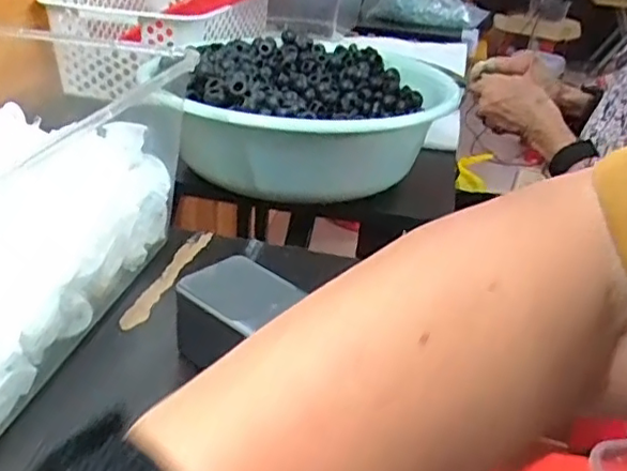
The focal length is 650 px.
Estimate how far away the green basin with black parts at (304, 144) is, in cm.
65.5
